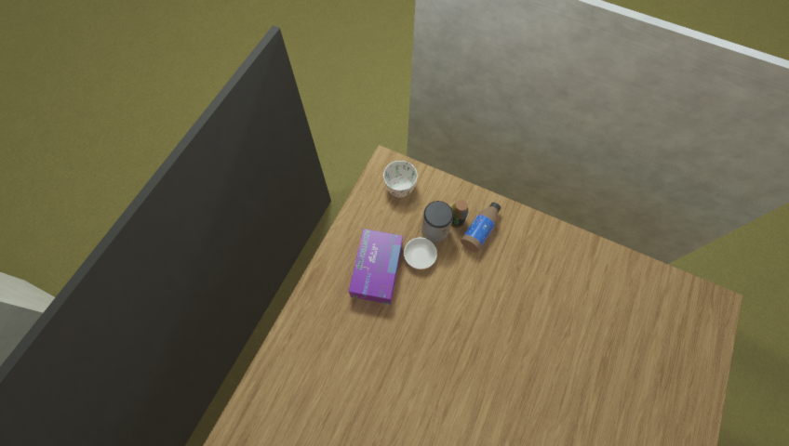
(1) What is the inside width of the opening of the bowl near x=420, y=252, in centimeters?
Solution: 8.2
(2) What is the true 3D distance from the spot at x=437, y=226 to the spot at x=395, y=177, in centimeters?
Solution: 24.1
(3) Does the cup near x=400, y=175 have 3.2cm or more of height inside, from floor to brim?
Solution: yes
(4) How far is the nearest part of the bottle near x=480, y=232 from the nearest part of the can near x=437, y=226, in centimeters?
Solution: 3.8
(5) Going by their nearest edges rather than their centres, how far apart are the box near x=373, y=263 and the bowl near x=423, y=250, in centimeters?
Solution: 0.9
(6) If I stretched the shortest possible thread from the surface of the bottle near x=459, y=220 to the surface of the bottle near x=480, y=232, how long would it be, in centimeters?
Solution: 1.9
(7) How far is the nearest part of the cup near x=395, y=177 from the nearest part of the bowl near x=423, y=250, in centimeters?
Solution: 12.5
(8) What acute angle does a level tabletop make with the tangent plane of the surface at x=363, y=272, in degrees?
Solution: 0
